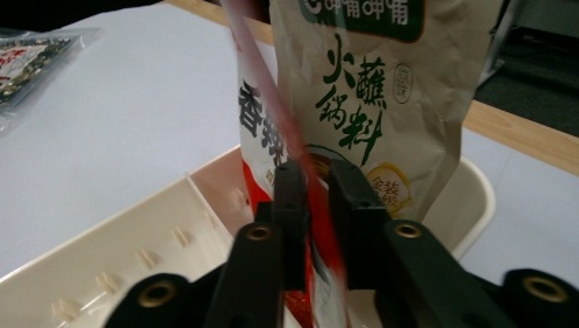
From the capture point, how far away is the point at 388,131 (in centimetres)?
14.2

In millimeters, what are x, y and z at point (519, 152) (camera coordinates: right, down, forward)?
(198, -10, 253)

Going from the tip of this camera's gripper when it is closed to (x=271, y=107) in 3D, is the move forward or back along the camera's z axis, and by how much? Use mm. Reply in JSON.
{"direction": "forward", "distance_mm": 20}

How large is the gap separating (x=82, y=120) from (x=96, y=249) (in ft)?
0.73

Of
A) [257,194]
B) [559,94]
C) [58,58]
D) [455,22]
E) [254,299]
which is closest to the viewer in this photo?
[254,299]

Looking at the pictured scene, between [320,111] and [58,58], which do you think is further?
[58,58]

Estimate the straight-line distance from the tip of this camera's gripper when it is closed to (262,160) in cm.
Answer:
5.0

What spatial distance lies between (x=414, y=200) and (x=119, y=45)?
497 mm

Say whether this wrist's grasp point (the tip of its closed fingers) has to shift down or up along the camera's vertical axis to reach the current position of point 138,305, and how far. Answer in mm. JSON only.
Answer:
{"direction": "down", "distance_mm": 19}

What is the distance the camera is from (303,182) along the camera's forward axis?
8.9 centimetres

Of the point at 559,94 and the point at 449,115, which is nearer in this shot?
the point at 449,115

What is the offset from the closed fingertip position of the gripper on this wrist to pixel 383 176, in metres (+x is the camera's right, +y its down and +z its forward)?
(0.037, 0.000, 0.032)

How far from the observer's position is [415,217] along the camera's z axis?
140mm

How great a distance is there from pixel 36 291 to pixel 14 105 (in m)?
0.31

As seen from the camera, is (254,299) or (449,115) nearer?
(254,299)

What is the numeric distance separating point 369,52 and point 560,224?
0.636 ft

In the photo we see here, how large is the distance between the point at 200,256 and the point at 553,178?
27.7 centimetres

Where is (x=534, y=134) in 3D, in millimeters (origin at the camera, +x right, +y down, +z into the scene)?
(238, -29, 286)

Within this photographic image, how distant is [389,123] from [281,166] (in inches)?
2.62

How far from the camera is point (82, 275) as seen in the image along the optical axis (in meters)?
0.17

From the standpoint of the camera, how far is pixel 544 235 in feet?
0.66

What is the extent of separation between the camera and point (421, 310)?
5.1 centimetres

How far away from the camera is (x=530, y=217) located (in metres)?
0.21

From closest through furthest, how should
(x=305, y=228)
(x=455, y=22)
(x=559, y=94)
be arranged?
(x=305, y=228), (x=455, y=22), (x=559, y=94)

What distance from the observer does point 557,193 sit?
223 mm

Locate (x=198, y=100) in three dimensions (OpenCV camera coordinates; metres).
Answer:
(-0.104, -0.073, 0.342)

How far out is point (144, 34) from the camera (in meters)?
0.48
